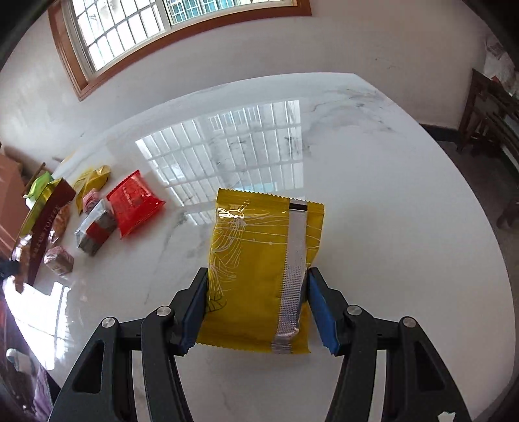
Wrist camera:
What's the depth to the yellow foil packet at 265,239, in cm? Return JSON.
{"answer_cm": 10.7}
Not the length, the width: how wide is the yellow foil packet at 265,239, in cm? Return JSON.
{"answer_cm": 5.2}
